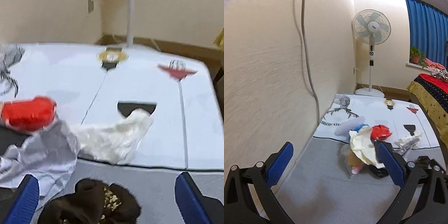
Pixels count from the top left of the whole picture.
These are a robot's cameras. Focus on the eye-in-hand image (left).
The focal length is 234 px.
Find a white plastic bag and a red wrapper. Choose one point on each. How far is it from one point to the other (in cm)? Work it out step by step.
White plastic bag: at (118, 136), depth: about 25.0 cm
Red wrapper: at (29, 114), depth: about 28.3 cm
Offset across the image: about 11.3 cm
Depth offset = 28.3 - 25.0 = 3.3 cm
Straight-line distance = sqrt(offset across the image^2 + depth offset^2) = sqrt(11.3^2 + 3.3^2) = 11.8 cm
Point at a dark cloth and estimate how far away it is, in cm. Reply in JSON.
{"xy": [89, 222], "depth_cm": 15.3}
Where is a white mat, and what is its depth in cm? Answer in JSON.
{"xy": [144, 83], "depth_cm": 38.8}
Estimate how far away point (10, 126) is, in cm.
27.1
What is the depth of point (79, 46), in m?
0.51
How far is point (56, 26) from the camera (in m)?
0.83
